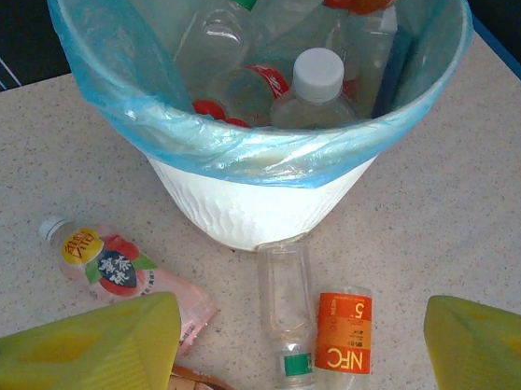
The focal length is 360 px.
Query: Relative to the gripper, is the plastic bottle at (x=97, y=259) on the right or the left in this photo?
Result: left
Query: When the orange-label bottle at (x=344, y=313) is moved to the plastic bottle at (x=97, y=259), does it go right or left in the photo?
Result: left
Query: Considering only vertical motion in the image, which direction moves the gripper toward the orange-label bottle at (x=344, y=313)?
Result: down
